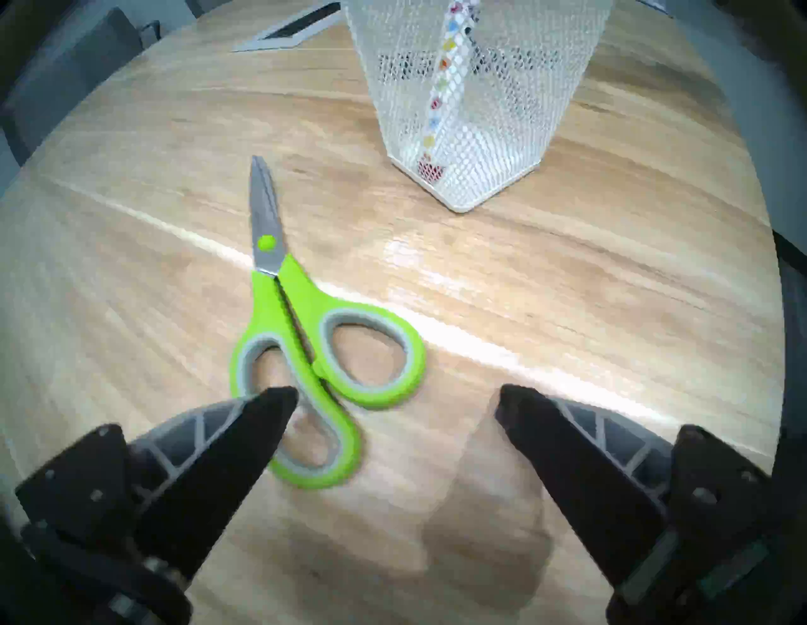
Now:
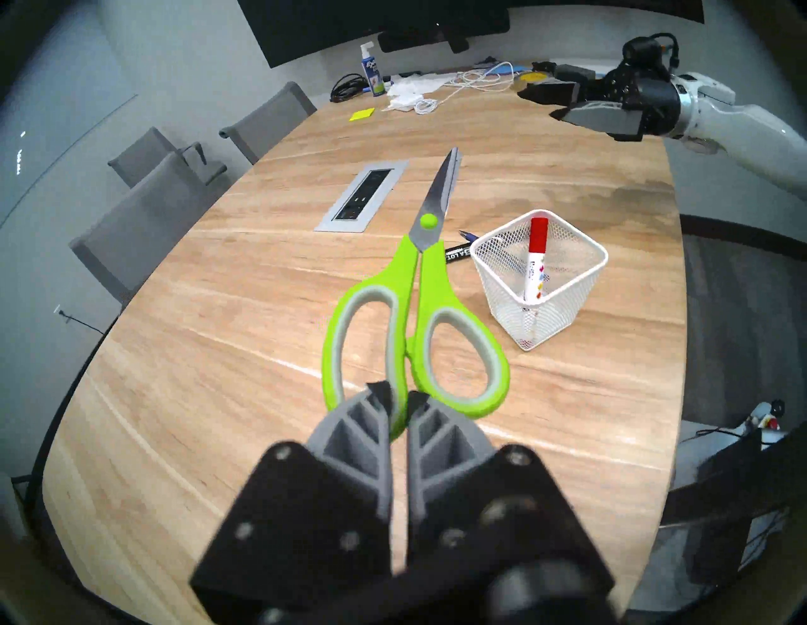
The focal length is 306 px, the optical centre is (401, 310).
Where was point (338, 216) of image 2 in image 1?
[269, 36]
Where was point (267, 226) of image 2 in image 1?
[178, 56]
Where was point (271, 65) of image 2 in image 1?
out of view
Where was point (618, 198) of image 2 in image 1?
[660, 73]
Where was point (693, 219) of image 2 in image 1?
hidden
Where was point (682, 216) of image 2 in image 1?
hidden
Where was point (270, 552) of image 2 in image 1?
on the gripper
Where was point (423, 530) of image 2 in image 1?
on the gripper
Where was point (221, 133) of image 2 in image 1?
out of view
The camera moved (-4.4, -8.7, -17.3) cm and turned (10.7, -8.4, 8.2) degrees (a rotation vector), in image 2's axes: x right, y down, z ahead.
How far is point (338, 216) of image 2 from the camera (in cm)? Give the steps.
Match in image 1: (269, 36)
Lens distortion: too large to triangulate
Estimated depth ≈ 61.1 cm
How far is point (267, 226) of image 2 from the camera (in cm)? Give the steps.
Match in image 1: (178, 56)
Lens distortion: too large to triangulate
Estimated depth ≈ 67.3 cm
